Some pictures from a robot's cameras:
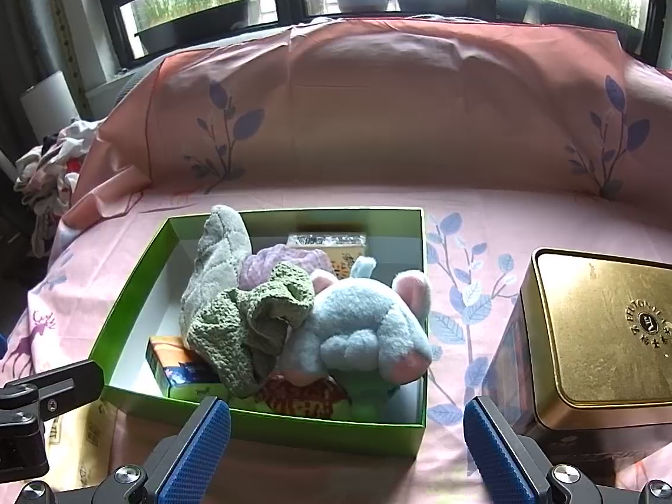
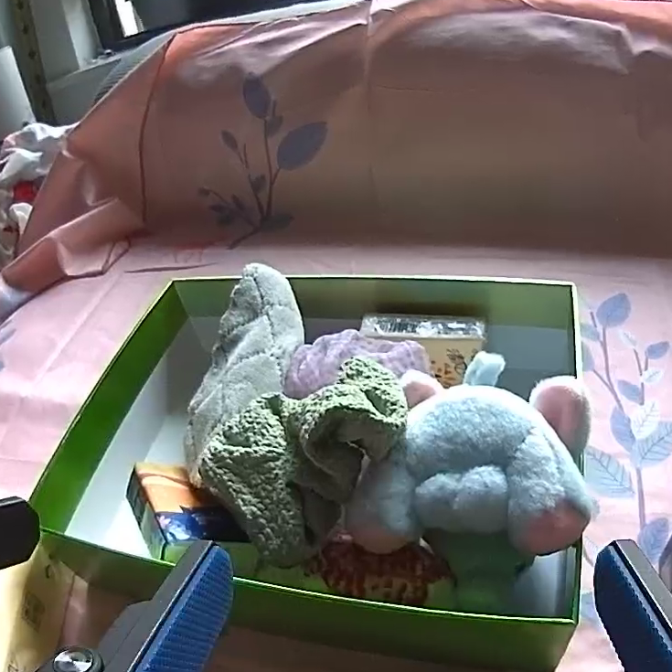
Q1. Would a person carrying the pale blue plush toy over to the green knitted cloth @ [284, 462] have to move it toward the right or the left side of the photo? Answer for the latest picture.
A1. left

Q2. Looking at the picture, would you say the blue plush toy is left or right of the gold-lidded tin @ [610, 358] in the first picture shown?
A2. left

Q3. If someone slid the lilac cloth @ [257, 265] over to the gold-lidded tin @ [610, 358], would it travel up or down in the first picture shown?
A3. down

